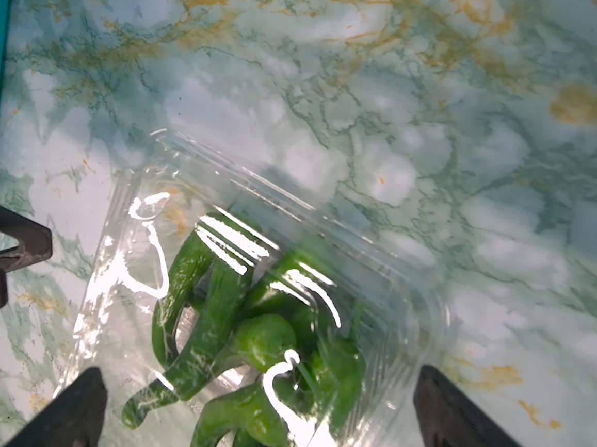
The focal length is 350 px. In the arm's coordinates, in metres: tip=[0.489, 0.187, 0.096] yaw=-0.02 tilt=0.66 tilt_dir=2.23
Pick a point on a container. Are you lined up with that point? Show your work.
Container: at (363, 291)
Where the gripper would land, going straight down: (316, 314)
Gap right in the image ≈ 0.018 m
Gap up in the image ≈ 0.008 m
Image right, in the arm's axes = (cos(yaw), sin(yaw)) = (cos(-0.02), sin(-0.02)) = (1.000, -0.020)
Image up, in the arm's axes = (-sin(yaw), cos(yaw)) = (0.020, 1.000)
Move = gap right × image right + gap up × image up = 0.018 × (1.000, -0.020) + 0.008 × (0.020, 1.000) = (0.018, 0.008) m
Target = tip + move = (0.489, 0.187) + (0.018, 0.008) = (0.507, 0.195) m
Length of the move = √(0.018² + 0.008²) = 0.01970 m
Lined up (within 0.02 m)? 0.01970 < 0.02, so yes
